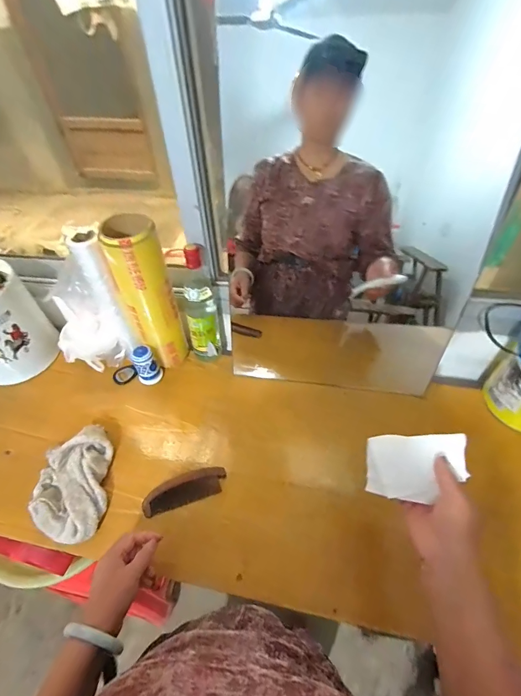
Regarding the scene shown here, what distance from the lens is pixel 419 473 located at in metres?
0.436

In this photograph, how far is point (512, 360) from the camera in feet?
2.060

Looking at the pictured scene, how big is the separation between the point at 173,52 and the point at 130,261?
0.880 feet

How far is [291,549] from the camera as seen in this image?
1.711ft

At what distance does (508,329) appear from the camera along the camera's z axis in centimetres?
67.6

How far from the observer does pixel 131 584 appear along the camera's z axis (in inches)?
16.24

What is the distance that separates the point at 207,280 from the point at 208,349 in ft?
0.482

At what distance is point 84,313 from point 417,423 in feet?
2.276

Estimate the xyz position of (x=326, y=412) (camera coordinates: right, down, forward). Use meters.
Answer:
(0.140, 0.141, 0.729)

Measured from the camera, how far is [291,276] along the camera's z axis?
3.480ft

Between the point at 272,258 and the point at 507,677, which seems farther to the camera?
the point at 272,258

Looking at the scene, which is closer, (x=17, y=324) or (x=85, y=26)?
(x=17, y=324)

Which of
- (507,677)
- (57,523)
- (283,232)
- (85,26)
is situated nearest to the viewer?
(507,677)

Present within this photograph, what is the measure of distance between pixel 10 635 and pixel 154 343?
1.344m

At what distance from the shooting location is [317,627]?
108.6 cm

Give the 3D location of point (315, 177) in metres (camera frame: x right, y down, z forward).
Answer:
(0.160, -0.501, 1.084)

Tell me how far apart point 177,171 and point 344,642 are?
1.379m

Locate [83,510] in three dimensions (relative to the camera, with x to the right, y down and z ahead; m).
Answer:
(-0.299, 0.275, 0.538)

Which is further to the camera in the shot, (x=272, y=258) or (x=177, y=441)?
(x=272, y=258)

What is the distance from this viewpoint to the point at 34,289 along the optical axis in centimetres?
73.9

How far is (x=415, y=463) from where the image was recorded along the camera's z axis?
44.5 cm

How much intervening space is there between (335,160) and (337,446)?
82.8cm

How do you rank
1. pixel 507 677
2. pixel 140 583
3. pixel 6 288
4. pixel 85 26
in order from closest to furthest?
pixel 507 677, pixel 140 583, pixel 6 288, pixel 85 26
